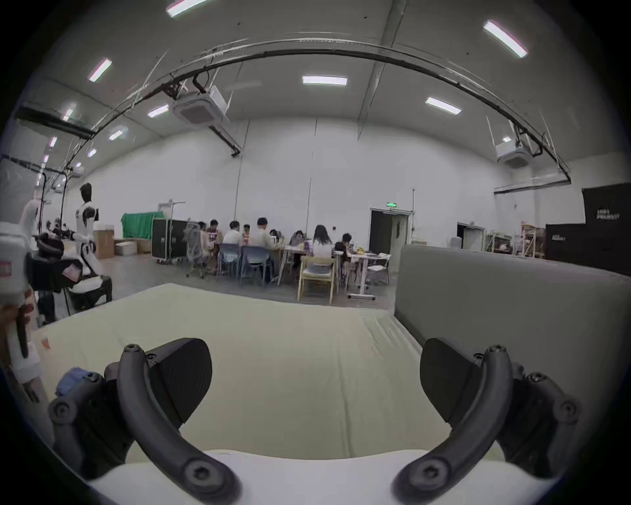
Q1. What's the distance from my viewpoint to the spot at column 152, row 281 in feet? Answer in JSON.
A1. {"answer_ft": 9.0}

Q2. Report the point-to-point distance between the spot at column 162, row 239 and the spot at column 376, row 228. I need it in feet. Answer in JSON.
A2. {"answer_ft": 22.8}

Q3. Which is closer to where the photo was taken from, the spot at column 162, row 239 or the spot at column 376, row 228? Answer in JSON.
A3. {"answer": "spot at column 162, row 239"}

Q4. Checking: how far is the spot at column 326, row 121 from my camera right now in feet? Answer in JSON.
A4. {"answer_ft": 18.8}

